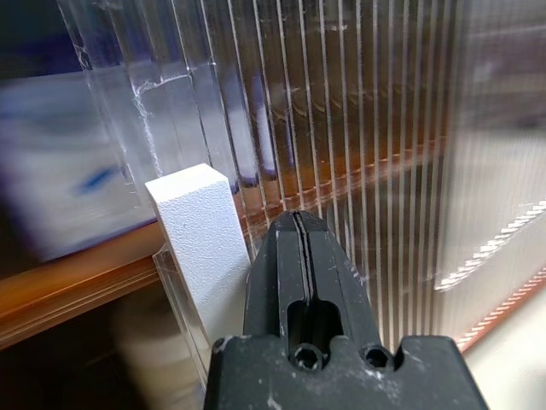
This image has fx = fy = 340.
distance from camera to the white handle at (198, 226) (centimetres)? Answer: 8.7 centimetres.
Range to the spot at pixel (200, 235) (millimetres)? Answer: 88 millimetres.
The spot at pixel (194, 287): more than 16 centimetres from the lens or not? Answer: No.
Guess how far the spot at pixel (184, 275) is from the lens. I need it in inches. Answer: 3.5 inches.
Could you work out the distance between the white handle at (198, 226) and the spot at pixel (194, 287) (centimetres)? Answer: 1.7 centimetres.
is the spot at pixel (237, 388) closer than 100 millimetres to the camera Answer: Yes.
